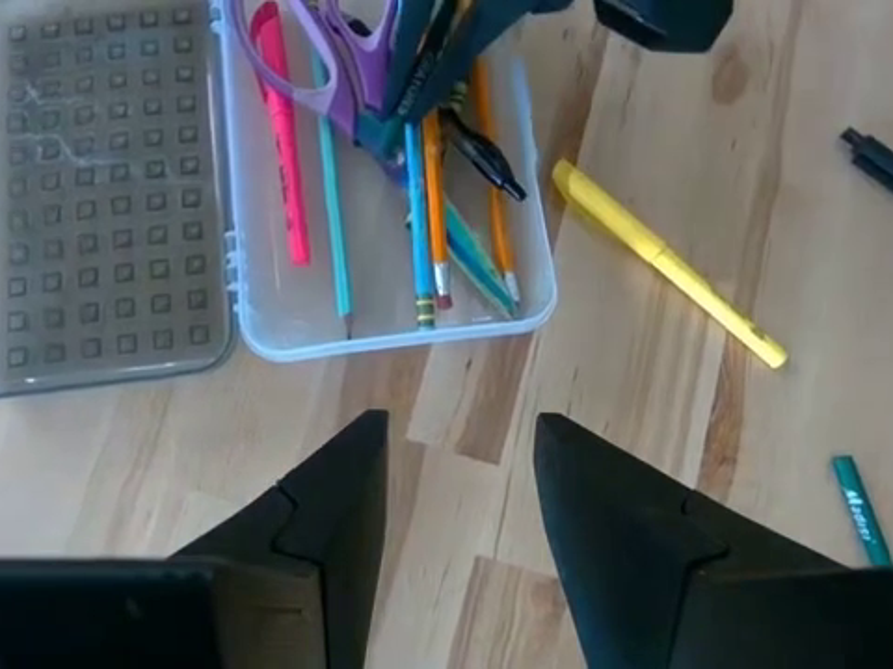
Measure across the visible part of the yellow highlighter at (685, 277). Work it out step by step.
Actual size: about 13.7 cm
Opposite edges: (554, 169), (785, 360)
Size in pixels = sqrt((785 - 554)^2 + (360 - 169)^2) = 300 px
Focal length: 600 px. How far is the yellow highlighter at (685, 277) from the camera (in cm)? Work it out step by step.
Distance from the camera = focal length * actual size / size in pixels = 600 * 13.7 / 300 = 27.4 cm
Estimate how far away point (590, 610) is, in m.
0.082
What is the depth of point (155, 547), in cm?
26.3
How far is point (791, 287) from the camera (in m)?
0.284
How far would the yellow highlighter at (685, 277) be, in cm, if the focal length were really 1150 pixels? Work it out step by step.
Distance from the camera = focal length * actual size / size in pixels = 1150 * 13.7 / 300 = 52.5 cm
